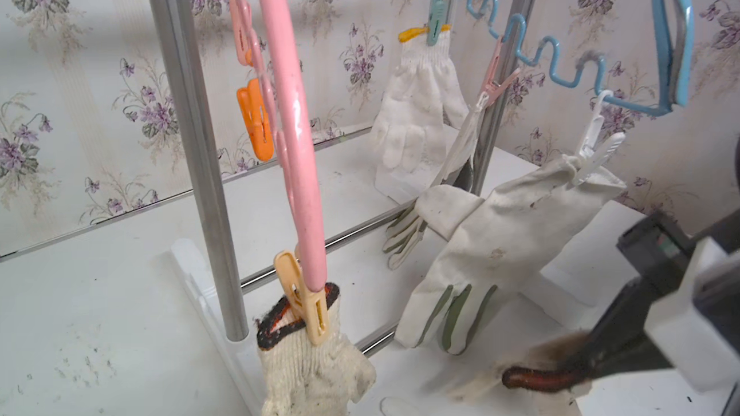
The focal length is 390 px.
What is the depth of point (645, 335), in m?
0.225
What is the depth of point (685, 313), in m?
0.155
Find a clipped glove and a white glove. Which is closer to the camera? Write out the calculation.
Clipped glove: at (508, 233), depth ≈ 37.9 cm
White glove: at (424, 87), depth ≈ 57.0 cm
Comparison: 37.9 < 57.0
Answer: clipped glove
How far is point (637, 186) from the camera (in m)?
0.741
